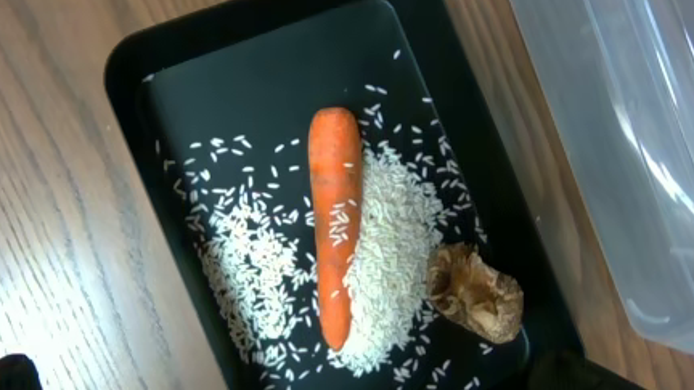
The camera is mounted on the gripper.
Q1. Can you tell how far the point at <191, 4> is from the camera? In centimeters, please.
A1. About 30.0 cm from the camera.

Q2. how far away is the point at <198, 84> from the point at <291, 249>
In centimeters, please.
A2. ~11.1 cm

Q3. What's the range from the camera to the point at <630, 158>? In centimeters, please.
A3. Depth: 29.8 cm.

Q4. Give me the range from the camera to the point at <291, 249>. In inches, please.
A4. The point at <291, 249> sits about 12.0 in away.

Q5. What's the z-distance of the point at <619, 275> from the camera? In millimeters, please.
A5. Depth: 350 mm.

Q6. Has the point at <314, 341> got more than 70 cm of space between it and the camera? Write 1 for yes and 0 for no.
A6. 0

